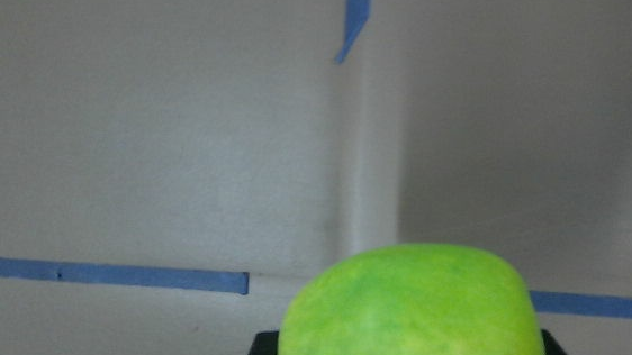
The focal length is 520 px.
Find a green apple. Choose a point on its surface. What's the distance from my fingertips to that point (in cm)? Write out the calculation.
Where the fingertips would meet: at (400, 353), depth: about 16.0 cm
Green apple: at (411, 338), depth: about 13.8 cm
Ahead = object depth - fingertip depth = 13.8 - 16.0 = -2.2 cm
Right of the fingertips: about 0.1 cm
Down from the fingertips: about -1.2 cm
Distance = sqrt(ahead^2 + right^2 + down^2) = sqrt((-2.2)^2 + 0.1^2 + (-1.2)^2) = 2.5 cm
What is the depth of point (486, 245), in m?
0.225
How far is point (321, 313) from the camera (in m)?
0.148
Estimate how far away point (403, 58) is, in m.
0.213
